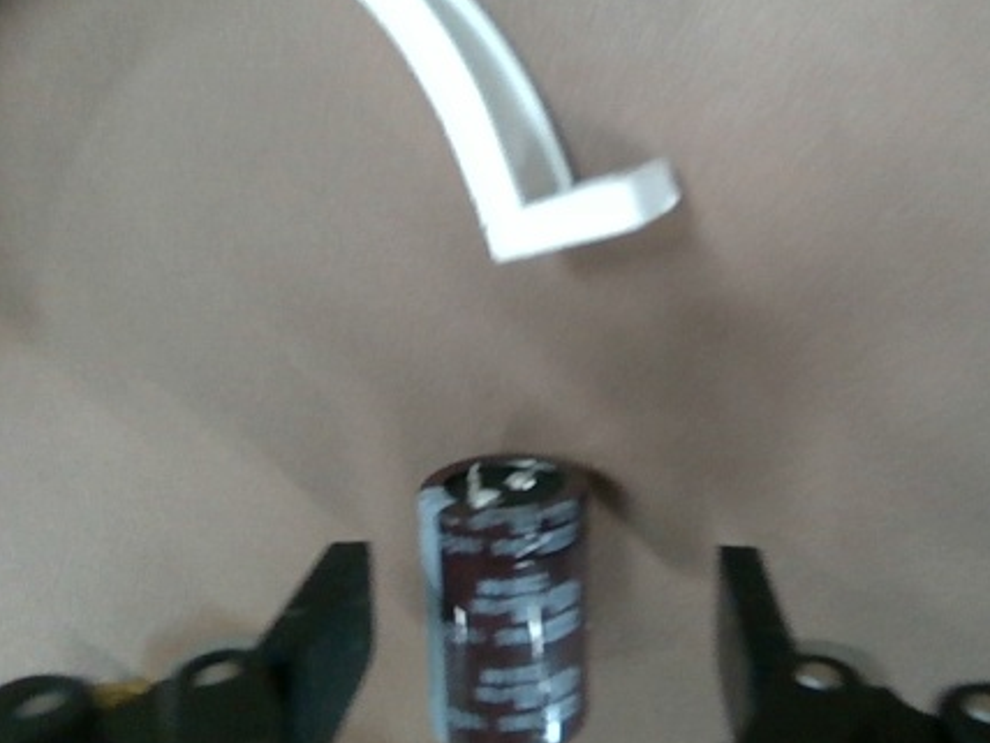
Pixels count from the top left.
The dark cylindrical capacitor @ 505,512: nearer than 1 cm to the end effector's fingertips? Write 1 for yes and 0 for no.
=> 0
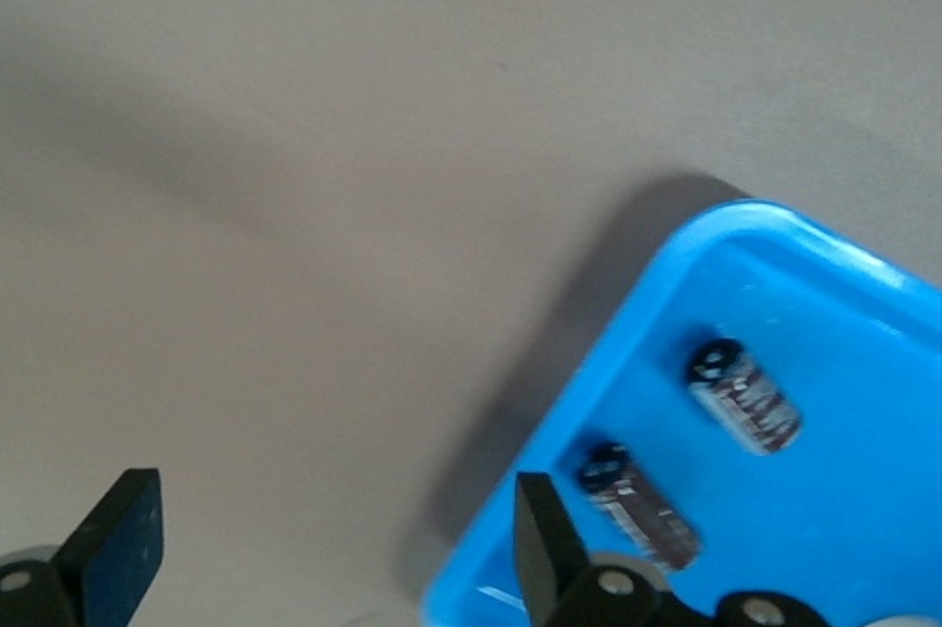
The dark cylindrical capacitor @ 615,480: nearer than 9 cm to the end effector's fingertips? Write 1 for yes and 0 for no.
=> 0
